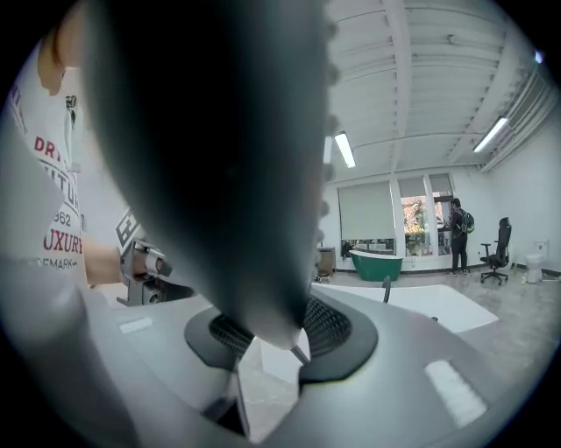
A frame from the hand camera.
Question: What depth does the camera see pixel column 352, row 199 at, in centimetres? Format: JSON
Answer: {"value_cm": 361.3}

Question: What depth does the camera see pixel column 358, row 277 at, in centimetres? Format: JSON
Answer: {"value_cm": 285.3}

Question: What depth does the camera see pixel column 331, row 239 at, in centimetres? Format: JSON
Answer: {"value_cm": 380.7}

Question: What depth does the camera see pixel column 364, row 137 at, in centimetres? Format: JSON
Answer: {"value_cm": 201.0}

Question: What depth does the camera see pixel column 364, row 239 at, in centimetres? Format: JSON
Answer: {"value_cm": 337.2}

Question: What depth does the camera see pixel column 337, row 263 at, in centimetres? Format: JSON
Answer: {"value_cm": 354.3}

